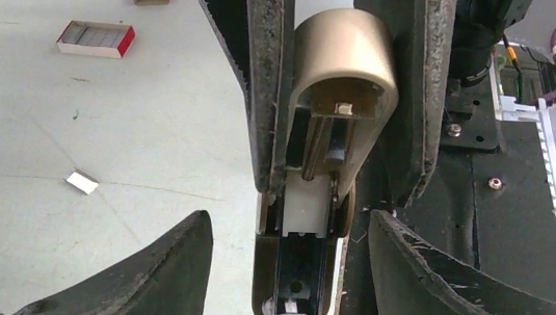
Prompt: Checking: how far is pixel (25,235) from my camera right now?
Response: 33.8 cm

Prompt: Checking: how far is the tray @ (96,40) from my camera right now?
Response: 46.3 cm

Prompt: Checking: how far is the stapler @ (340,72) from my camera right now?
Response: 8.0 cm

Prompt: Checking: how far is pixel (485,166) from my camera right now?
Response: 34.8 cm

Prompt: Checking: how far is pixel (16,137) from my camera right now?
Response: 39.8 cm

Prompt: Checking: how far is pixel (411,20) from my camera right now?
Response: 8.3 cm

